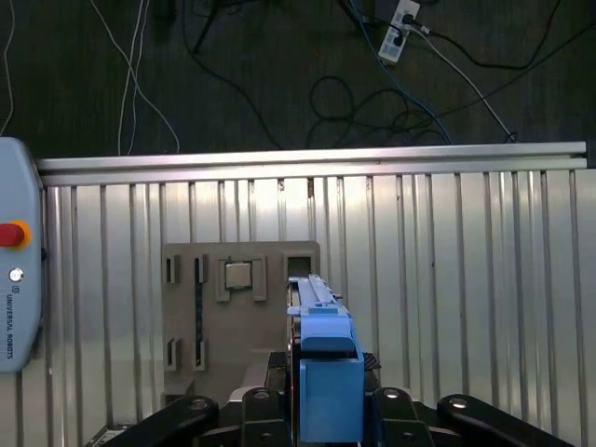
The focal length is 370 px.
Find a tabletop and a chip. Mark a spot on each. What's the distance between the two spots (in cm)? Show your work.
Tabletop: at (466, 278), depth ~ 49.9 cm
Chip: at (238, 276), depth ~ 47.7 cm
Offset across the image ~ 30.4 cm
Depth offset = 49.9 - 47.7 = 2.2 cm
Distance = sqrt(offset across the image**2 + depth offset**2) = sqrt(30.4**2 + 2.2**2) = 30.5 cm
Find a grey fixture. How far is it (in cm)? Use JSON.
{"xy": [186, 316], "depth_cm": 48.4}
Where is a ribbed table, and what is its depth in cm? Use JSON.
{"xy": [466, 298], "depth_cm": 49.8}
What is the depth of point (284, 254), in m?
0.458
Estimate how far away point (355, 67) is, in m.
1.342
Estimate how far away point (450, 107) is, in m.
1.347
